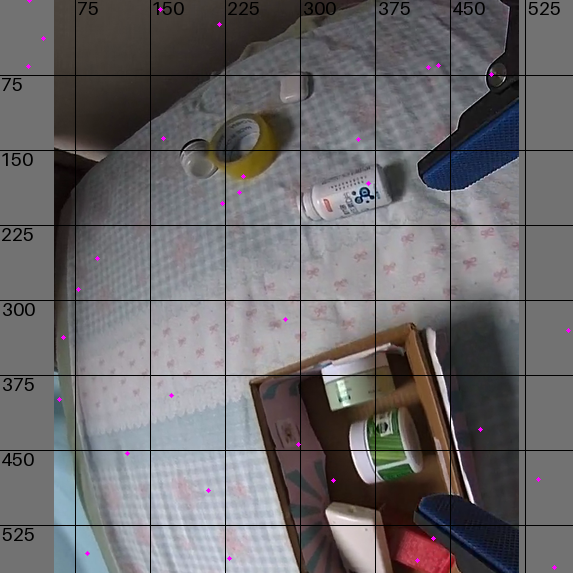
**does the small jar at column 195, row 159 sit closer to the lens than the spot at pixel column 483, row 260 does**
no

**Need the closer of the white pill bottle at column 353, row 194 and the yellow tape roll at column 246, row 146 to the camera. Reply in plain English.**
Between the white pill bottle at column 353, row 194 and the yellow tape roll at column 246, row 146, the one that comes first in depth is the white pill bottle.

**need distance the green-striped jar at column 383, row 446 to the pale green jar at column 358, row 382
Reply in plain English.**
As the crow flies, the green-striped jar at column 383, row 446 to the pale green jar at column 358, row 382 is 0.067 meters.

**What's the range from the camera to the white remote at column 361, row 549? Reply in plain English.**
The white remote at column 361, row 549 is at a depth of 0.298 meters.

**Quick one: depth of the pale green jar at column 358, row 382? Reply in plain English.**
From the viewpoint of this photo, the pale green jar at column 358, row 382 is 0.332 meters away.

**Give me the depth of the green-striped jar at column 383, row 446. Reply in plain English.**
Judging by eye, the green-striped jar at column 383, row 446 is 0.310 meters from the camera.

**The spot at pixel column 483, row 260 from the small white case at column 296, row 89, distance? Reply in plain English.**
The spot at pixel column 483, row 260 and the small white case at column 296, row 89 sit about 0.365 meters from each other.

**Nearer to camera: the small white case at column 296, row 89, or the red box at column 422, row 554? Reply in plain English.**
Of the small white case at column 296, row 89 and the red box at column 422, row 554, the camera is closer to the red box.

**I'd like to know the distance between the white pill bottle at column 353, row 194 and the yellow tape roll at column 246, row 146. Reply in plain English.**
distance from the white pill bottle at column 353, row 194 to the yellow tape roll at column 246, row 146 is roughly 0.216 meters

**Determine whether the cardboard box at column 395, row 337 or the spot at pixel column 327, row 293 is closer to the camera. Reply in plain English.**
Of the cardboard box at column 395, row 337 and the spot at pixel column 327, row 293, the one in front from the camera's view is the cardboard box at column 395, row 337.

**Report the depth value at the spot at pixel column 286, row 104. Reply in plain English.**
The spot at pixel column 286, row 104 sits 0.510 meters from the camera.

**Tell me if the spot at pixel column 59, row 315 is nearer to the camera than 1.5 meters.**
yes

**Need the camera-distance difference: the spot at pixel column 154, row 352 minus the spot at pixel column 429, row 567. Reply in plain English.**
The spot at pixel column 154, row 352 is farther from the camera than the spot at pixel column 429, row 567 by 0.281 meters.

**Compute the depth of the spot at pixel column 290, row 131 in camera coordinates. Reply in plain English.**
Along the camera's viewing axis, the spot at pixel column 290, row 131 is 0.497 meters out.

